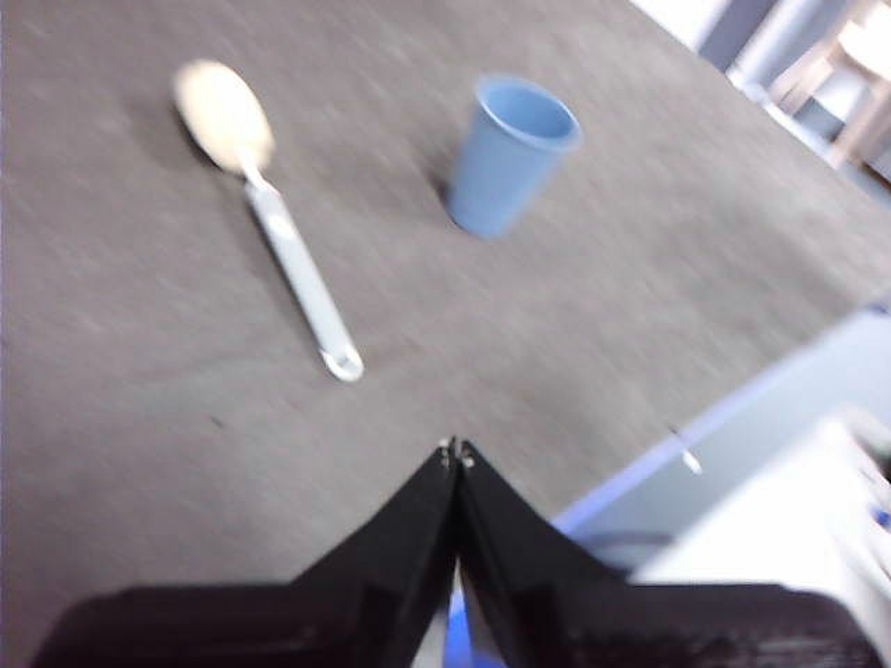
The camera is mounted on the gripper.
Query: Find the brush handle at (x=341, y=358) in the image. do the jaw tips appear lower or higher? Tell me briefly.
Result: The jaw tips are lower in the image.
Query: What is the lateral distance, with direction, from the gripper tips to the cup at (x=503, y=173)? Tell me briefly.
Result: Just about 1.4 inches right.
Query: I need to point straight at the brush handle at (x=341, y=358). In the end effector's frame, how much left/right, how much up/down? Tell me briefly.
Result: Shift 2.8 inches left and 3.2 inches down.
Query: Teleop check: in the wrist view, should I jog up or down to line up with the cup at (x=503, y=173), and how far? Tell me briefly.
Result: 0.8 inches up.
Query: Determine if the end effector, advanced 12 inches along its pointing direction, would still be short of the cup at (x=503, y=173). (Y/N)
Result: Y
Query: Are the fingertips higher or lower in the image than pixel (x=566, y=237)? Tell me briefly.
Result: In the image, the fingertips appear lower than pixel (x=566, y=237).
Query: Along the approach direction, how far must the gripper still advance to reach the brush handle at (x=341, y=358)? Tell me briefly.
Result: Roughly 9.9 inches.
